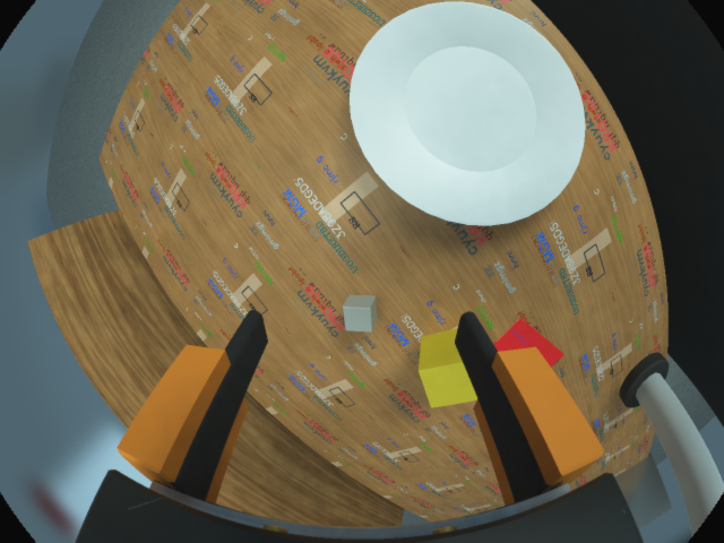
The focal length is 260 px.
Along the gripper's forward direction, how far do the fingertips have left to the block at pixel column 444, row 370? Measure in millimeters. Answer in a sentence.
The along-axis distance from the fingertips to the block at pixel column 444, row 370 works out to 48 millimeters.
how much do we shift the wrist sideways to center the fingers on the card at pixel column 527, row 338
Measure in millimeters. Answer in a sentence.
The sideways correction needed to align the end effector with the card at pixel column 527, row 338 is 169 millimeters to the right.
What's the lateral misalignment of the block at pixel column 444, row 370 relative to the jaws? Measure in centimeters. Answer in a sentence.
Lining my fingers up with the block at pixel column 444, row 370 takes a sideways move of 6.9 centimeters to the right.
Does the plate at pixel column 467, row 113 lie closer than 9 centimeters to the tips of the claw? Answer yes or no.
No
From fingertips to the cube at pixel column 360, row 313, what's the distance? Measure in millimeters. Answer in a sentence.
From the fingertips, the distance to the cube at pixel column 360, row 313 comes to 106 millimeters.
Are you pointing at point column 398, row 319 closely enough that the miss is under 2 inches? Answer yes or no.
No
